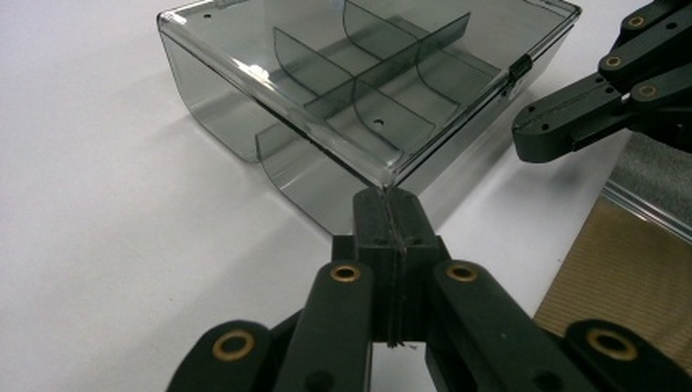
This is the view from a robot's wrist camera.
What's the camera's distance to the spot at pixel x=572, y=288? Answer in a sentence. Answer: Along the camera's viewing axis, the spot at pixel x=572, y=288 is 144 mm out.
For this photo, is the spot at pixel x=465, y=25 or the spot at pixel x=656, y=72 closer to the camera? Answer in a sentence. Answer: From the camera's viewpoint, the closer of the spot at pixel x=465, y=25 and the spot at pixel x=656, y=72 is the spot at pixel x=656, y=72.
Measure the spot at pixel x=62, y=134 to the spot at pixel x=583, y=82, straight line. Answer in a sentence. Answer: The direct distance between the spot at pixel x=62, y=134 and the spot at pixel x=583, y=82 works out to 231 mm.
